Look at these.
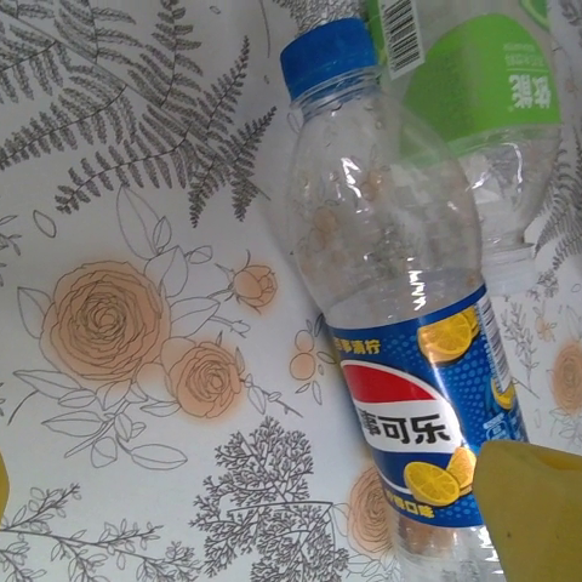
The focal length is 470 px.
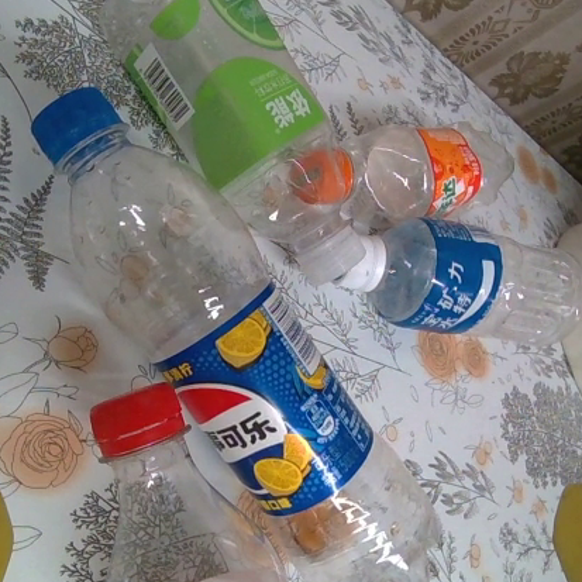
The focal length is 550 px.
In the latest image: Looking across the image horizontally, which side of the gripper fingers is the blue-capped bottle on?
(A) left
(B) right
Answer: A
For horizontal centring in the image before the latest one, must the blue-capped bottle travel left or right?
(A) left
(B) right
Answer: A
